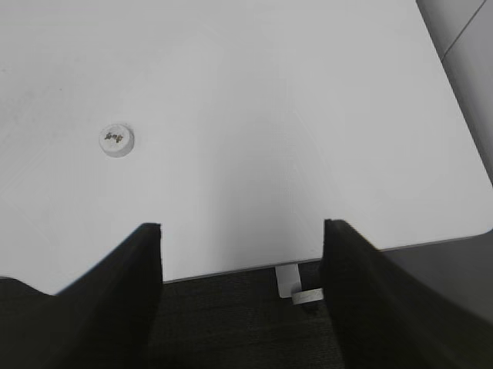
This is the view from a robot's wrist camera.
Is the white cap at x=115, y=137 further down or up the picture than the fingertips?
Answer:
up
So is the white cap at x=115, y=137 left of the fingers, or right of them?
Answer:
left
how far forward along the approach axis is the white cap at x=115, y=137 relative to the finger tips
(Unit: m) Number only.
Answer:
0.247
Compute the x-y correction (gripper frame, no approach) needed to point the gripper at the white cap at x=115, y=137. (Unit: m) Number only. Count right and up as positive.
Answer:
-0.119, -0.049
